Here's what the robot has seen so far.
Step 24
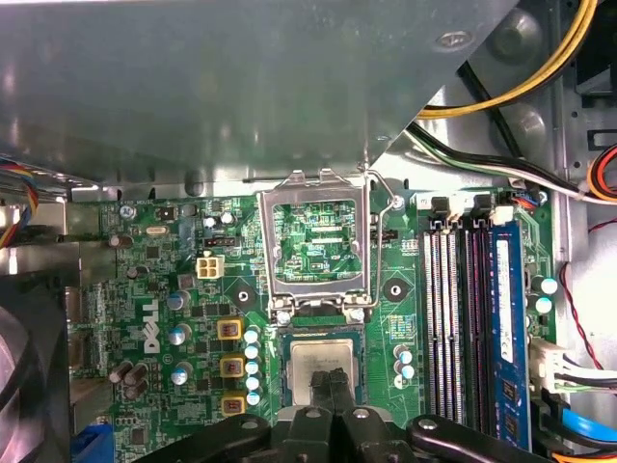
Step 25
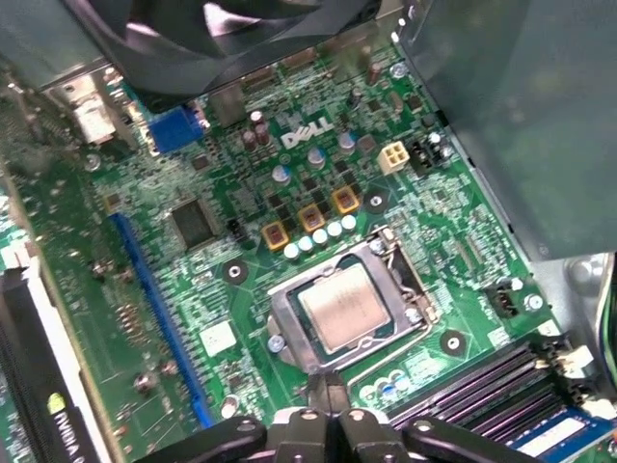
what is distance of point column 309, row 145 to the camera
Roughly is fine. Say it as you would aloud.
One hundred ninety-one millimetres.

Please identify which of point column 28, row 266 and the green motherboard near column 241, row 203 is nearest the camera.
Point column 28, row 266.

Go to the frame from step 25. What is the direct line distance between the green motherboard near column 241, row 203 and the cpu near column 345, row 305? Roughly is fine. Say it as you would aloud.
Sixty-nine millimetres.

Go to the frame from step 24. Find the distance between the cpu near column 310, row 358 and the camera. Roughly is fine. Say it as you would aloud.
One hundred eighty-two millimetres.

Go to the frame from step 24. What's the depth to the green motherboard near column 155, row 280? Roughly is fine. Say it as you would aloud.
One hundred eighty-nine millimetres.

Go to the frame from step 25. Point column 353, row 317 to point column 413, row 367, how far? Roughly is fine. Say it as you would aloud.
Thirty-seven millimetres.

